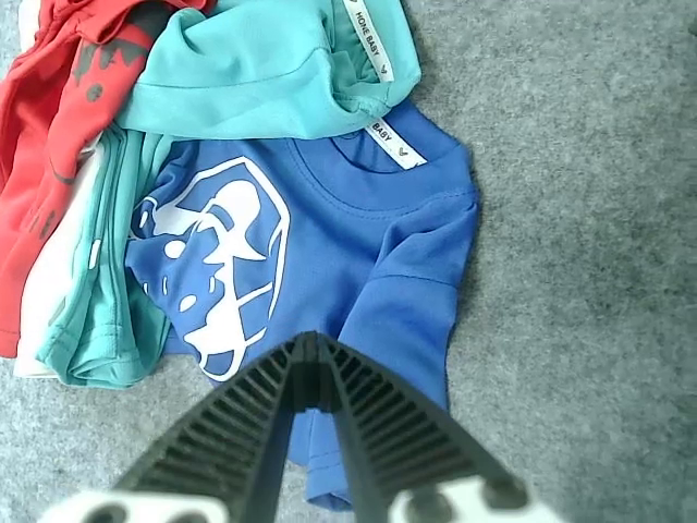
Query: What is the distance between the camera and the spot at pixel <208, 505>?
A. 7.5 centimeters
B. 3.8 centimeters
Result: A.
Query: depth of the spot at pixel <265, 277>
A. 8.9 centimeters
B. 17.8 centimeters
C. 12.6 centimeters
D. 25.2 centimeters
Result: D.
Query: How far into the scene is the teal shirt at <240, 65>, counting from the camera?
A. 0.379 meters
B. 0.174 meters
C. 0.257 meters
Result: C.
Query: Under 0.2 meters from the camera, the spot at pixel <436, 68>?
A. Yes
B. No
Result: B.
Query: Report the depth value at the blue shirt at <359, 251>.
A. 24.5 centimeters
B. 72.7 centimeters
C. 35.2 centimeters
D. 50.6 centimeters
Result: A.
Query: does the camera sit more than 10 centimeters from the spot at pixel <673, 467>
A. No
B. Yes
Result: B.
